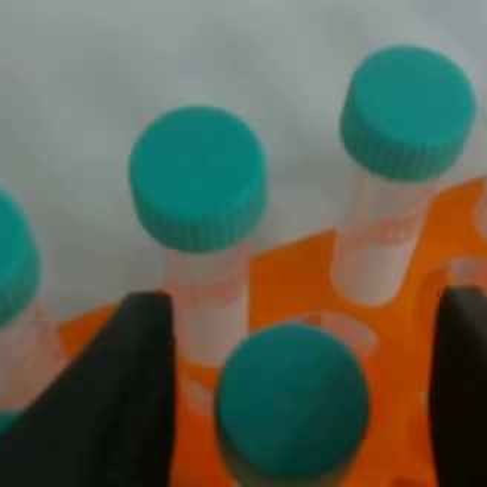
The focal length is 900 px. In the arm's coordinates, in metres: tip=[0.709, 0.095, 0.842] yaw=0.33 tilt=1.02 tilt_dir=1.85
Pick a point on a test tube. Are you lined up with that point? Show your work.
Test tube: at (293, 416)
Where the gripper would land if it went straight down: (306, 355)
Offset right in the picture ≈ -0.003 m
Offset up in the picture ≈ -0.013 m
Picture right, in the arm's axes = (cos(yaw), sin(yaw)) = (cos(0.33), sin(0.33)) = (0.946, 0.324)
Picture up, in the arm's axes = (-sin(yaw), cos(yaw)) = (-0.324, 0.946)
Move = offset right · picture right + offset up · picture up = -0.003 · (0.946, 0.324) + (-0.013) · (-0.324, 0.946) = (0.001, -0.013) m
Goal = tip + move = (0.709, 0.095) + (0.001, -0.013) = (0.710, 0.082) m
Distance to move = √(0.001² + (-0.013)²) = 0.013 m
Lined up (within 0.02 m)? 0.013 < 0.02, so yes
